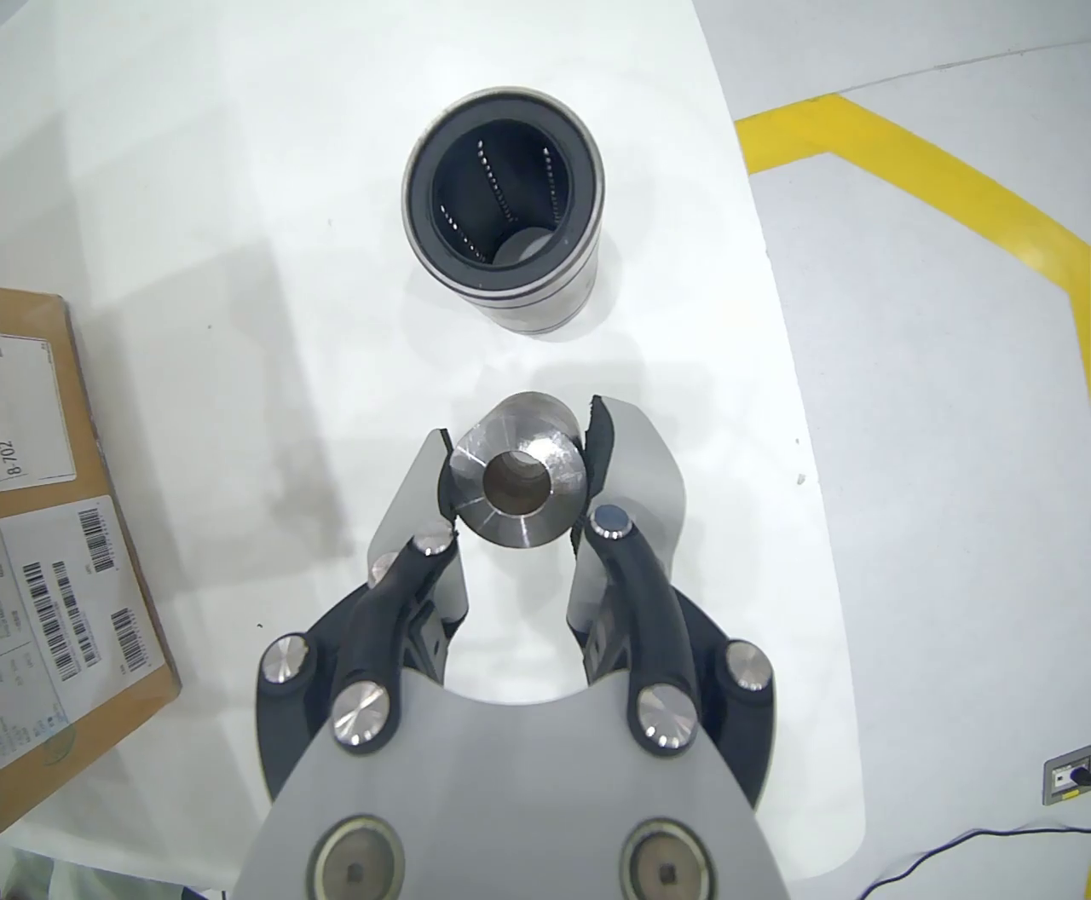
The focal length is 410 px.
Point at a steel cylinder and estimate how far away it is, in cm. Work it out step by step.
Pixel: (554, 452)
Endpoints: (454, 483), (583, 460)
Size in the image = √((583 - 454)² + (483 - 460)²) = 131 px
Physical size ≈ 3.3 cm
Depth = focal length · physical size / size in the image = 410 · 3.3 / 131 = 10.3 cm
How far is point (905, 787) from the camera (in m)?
0.696
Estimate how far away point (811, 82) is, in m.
0.633
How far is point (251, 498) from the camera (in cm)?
19.7
